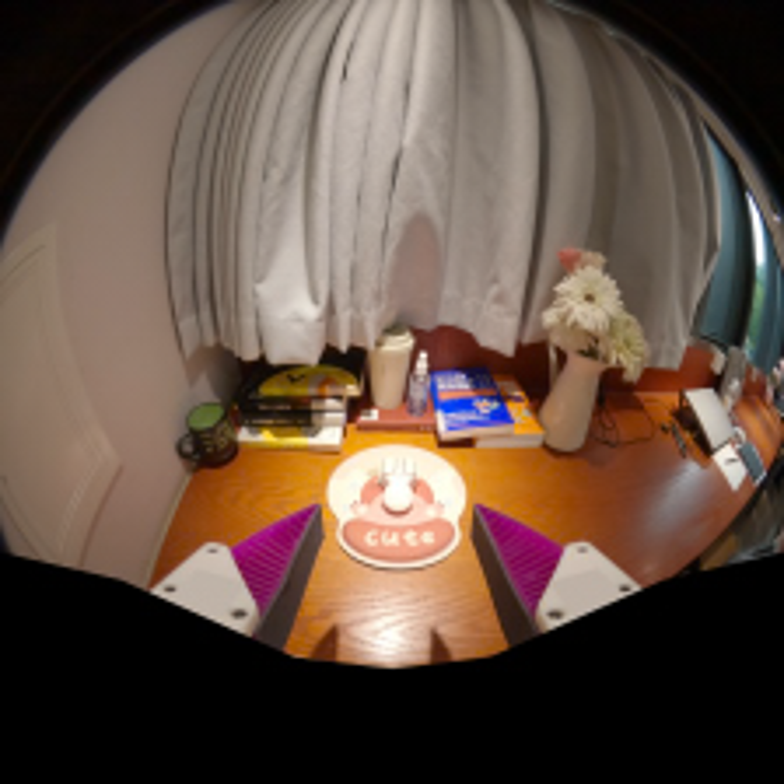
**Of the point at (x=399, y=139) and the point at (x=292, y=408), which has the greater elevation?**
It's the point at (x=399, y=139).

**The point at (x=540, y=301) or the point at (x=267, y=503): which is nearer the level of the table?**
It's the point at (x=267, y=503).

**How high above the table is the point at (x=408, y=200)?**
It's 431 mm up.

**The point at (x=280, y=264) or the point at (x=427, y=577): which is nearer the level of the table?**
The point at (x=427, y=577) is lower.

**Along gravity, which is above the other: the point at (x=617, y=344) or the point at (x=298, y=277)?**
It's the point at (x=298, y=277).

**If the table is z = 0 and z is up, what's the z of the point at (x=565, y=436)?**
It's 39 mm up.

